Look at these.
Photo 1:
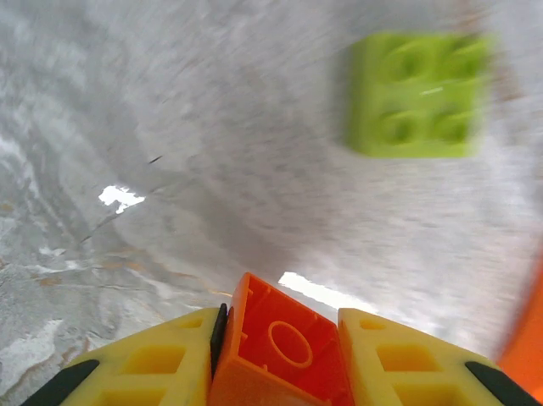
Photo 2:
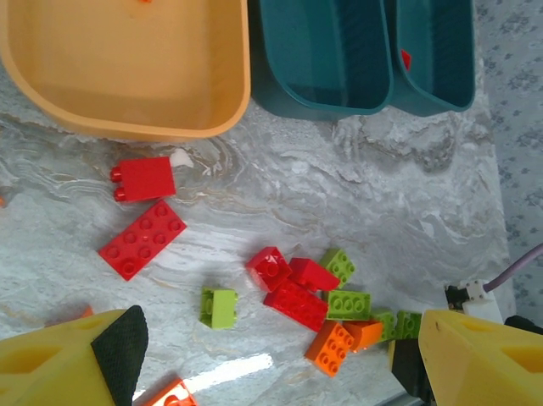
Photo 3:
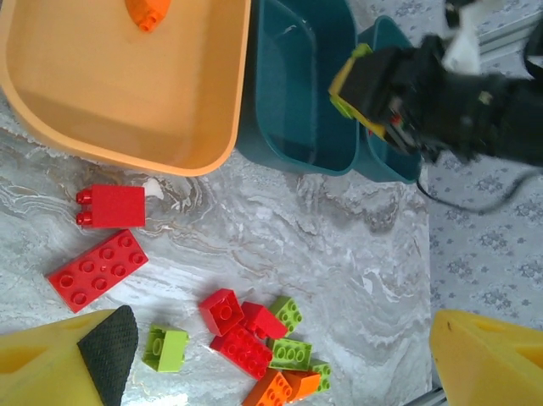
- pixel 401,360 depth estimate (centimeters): 56.3
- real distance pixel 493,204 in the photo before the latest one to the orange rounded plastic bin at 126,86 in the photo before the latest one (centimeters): 60.1
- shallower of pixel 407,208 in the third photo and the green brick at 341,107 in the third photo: green brick at 341,107 in the third photo
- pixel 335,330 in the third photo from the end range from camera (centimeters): 8.9
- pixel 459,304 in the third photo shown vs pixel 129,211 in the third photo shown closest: pixel 129,211 in the third photo shown
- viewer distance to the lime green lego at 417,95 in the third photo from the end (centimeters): 8.6
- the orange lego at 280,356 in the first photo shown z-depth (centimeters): 7.9
